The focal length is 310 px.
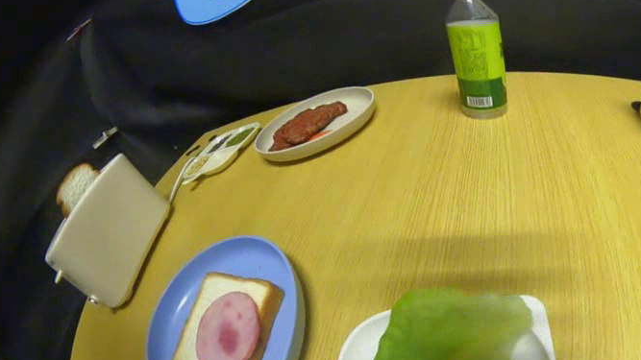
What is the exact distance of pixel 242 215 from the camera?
41.2cm

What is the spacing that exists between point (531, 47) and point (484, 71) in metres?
0.31

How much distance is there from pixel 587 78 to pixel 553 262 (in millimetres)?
473

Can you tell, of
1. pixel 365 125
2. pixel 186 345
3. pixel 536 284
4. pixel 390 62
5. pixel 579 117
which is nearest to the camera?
pixel 536 284

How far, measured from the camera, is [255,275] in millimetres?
295

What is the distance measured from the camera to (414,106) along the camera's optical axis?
0.47 metres

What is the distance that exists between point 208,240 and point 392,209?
0.849 ft

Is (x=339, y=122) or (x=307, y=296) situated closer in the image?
(x=307, y=296)

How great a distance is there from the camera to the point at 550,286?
0.16 m

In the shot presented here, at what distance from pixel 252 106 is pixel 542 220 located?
760mm

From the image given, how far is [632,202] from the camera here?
17.7 centimetres

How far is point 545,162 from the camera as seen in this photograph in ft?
0.86

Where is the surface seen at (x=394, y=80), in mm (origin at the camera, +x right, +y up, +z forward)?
(137, 251, 643)

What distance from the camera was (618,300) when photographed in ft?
0.40

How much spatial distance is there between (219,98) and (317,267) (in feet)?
2.38

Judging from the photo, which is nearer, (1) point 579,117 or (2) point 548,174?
(2) point 548,174

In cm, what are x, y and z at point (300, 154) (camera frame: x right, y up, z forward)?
(-2.9, 4.1, 43.7)

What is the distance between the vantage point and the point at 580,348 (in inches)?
4.44

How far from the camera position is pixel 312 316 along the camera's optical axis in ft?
0.77

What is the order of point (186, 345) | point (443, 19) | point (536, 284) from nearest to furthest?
point (536, 284), point (186, 345), point (443, 19)

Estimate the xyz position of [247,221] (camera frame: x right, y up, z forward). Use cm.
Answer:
(-9.4, -5.4, 39.5)

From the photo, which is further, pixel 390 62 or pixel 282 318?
pixel 390 62

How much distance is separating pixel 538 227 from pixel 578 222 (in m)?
0.04
